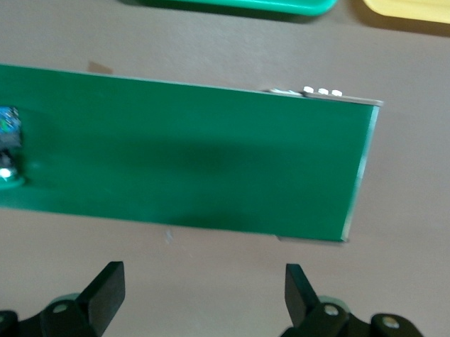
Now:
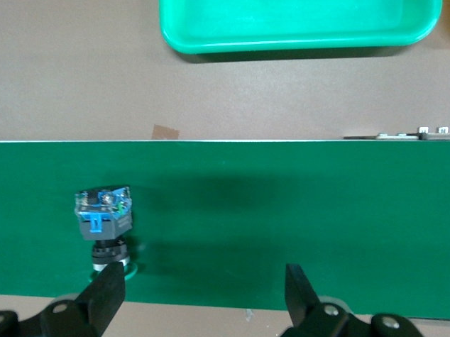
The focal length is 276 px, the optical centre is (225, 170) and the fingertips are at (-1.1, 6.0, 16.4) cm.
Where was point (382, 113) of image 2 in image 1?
[291, 74]
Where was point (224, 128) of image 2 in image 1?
[155, 72]
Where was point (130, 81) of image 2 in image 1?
[66, 14]
